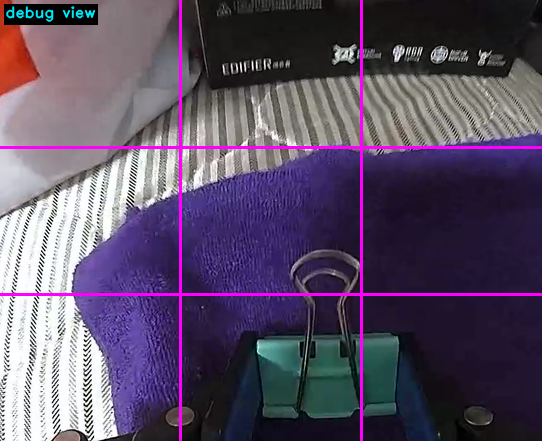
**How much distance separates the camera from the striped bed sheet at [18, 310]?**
15.2 centimetres

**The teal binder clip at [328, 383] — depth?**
10.5 centimetres

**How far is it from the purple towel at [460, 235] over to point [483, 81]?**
14.9 centimetres

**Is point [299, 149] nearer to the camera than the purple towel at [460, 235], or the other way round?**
the purple towel at [460, 235]

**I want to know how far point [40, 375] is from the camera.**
13.4 centimetres

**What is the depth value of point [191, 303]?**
11.9 centimetres

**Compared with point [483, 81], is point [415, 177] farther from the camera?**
nope

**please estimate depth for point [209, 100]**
22.2 centimetres

